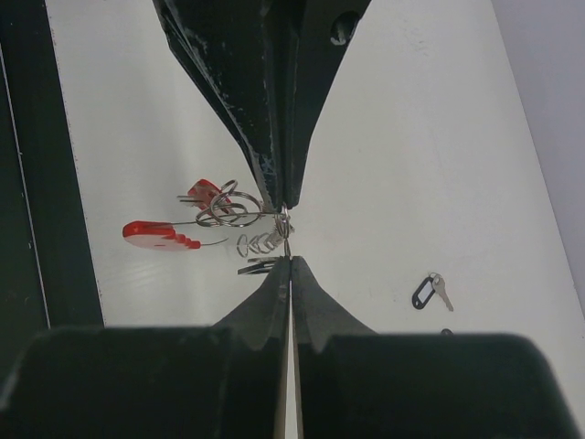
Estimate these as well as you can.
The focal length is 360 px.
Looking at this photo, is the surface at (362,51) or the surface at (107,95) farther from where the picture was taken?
the surface at (362,51)

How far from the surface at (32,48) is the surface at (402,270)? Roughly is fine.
17 inches

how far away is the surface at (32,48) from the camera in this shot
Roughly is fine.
12 inches

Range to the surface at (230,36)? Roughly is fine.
3 inches

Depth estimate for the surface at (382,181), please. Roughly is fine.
18 inches

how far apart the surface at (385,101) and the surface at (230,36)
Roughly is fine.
17 inches

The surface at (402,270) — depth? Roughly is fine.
17 inches

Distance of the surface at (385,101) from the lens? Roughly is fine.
19 inches

